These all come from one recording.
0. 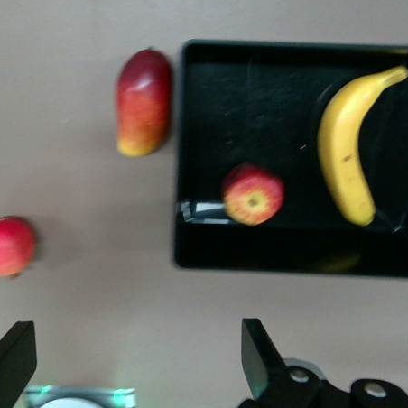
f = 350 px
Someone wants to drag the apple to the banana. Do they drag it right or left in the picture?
right
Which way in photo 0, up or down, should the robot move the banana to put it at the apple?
down
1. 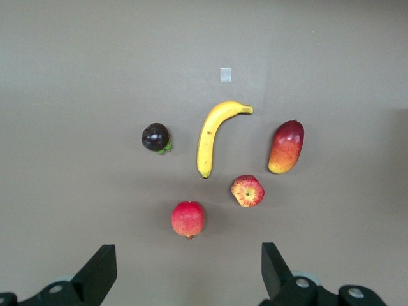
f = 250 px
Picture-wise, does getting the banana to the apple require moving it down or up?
down
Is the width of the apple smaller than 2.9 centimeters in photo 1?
no
